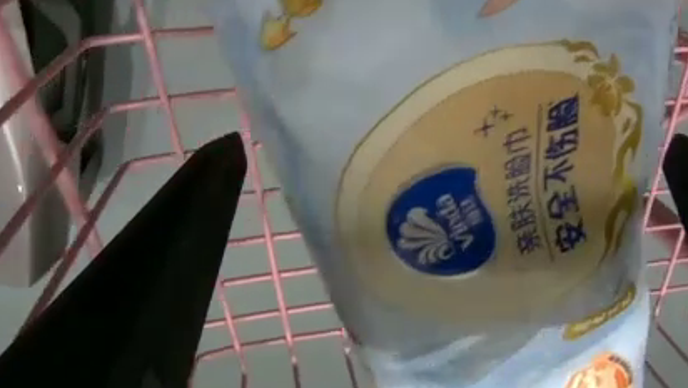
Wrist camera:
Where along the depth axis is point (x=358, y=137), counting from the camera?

8.2 cm.

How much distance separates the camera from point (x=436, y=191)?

8.7 cm.

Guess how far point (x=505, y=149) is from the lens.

8.4 cm.

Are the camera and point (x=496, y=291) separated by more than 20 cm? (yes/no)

No.

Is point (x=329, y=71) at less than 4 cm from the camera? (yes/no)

No.

